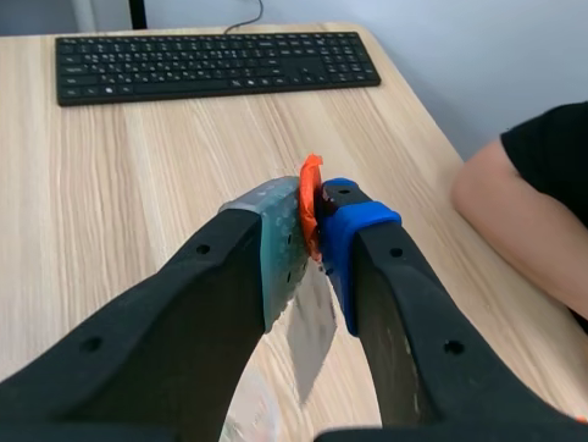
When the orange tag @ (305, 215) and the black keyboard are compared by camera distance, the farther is the black keyboard.
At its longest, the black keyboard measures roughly 0.410 m.
